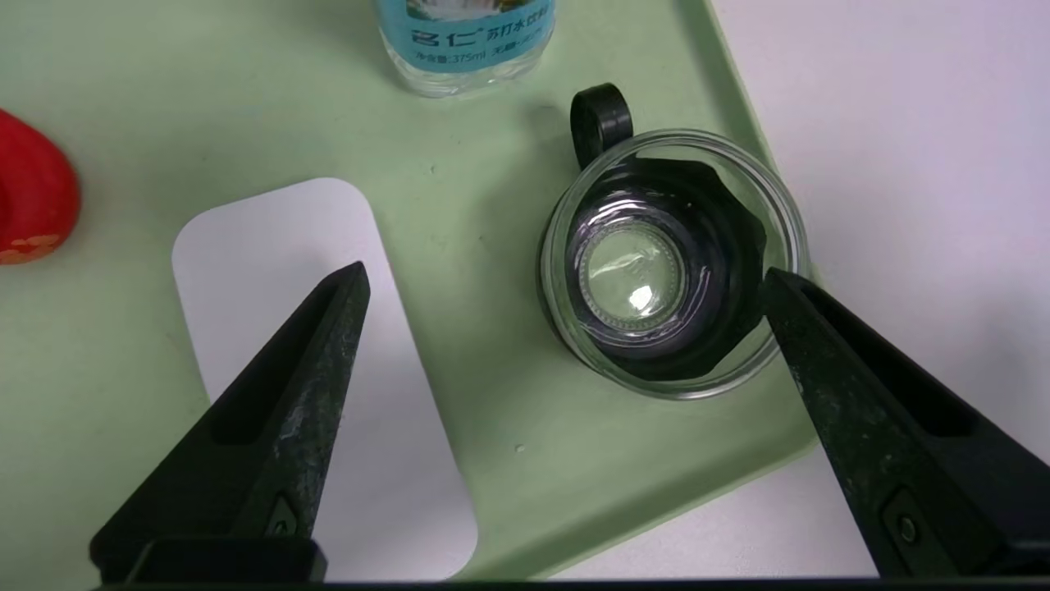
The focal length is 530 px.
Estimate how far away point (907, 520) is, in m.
0.077
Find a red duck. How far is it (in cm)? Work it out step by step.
Location: (32, 201)
Endpoints: (40, 132), (40, 258)
Span in pixels = 258 - 132 = 126 px
Real span ~ 3.9 cm
Distance from the camera = focal length * real span / span in pixels = 530 * 3.9 / 126 = 16.4 cm
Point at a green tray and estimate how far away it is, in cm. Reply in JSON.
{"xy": [492, 165], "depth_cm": 19.3}
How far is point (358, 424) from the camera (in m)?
0.154
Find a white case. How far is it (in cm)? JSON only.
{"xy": [385, 438], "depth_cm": 15.5}
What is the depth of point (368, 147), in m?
0.188
